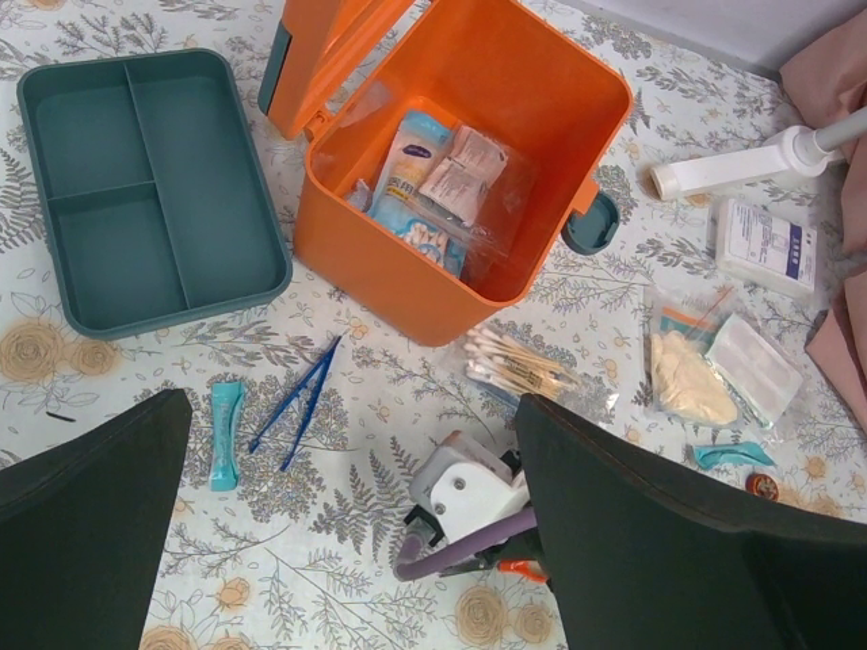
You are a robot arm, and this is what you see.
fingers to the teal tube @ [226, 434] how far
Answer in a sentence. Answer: The distance from the fingertips to the teal tube @ [226, 434] is 27.6 centimeters.
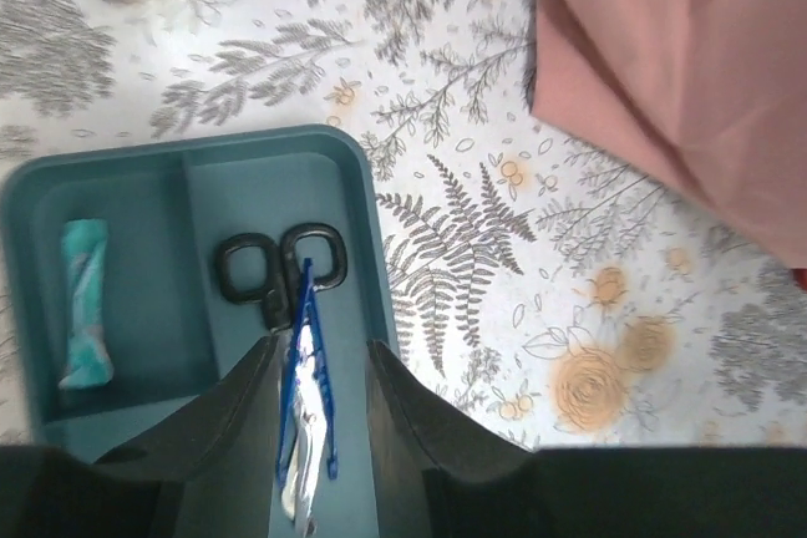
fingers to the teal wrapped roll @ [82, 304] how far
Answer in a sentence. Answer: The distance from the fingertips to the teal wrapped roll @ [82, 304] is 13.5 centimeters.
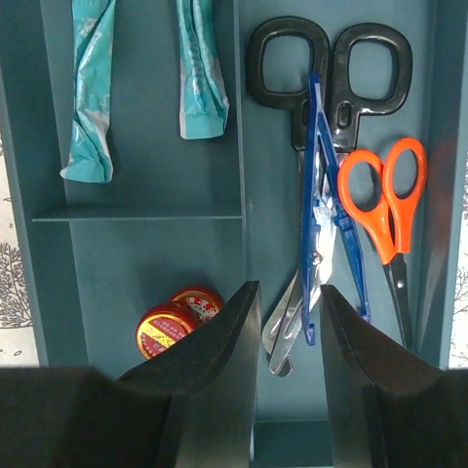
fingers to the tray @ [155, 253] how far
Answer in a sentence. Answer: The distance from the fingertips to the tray @ [155, 253] is 6.4 centimeters.
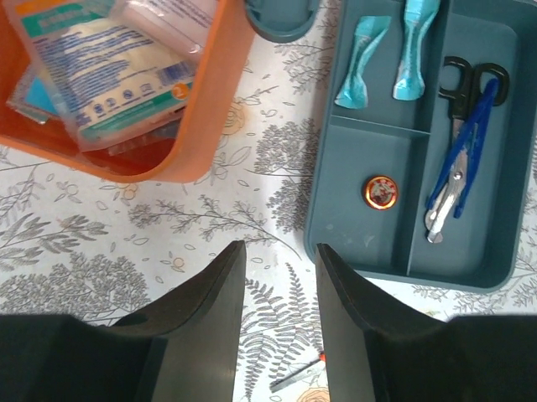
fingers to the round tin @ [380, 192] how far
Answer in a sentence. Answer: The distance from the fingertips to the round tin @ [380, 192] is 14.5 centimeters.
